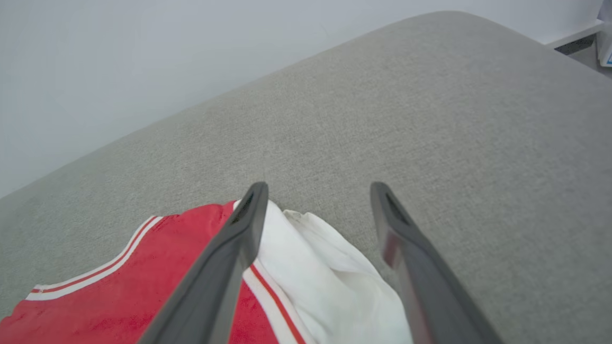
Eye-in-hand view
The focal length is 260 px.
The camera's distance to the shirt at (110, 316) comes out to 19.1 cm.
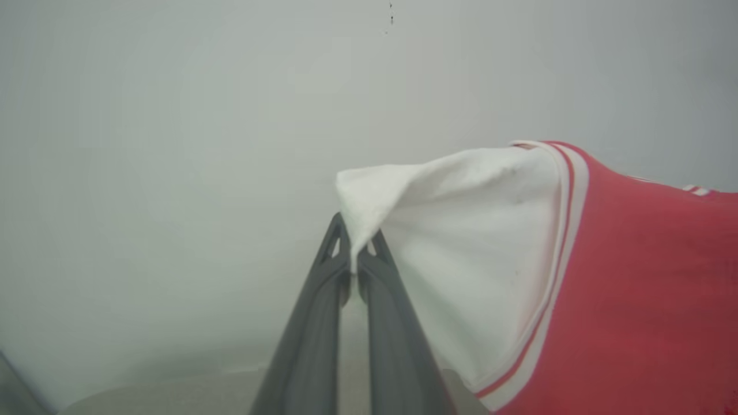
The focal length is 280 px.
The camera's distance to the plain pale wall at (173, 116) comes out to 36.4 cm.
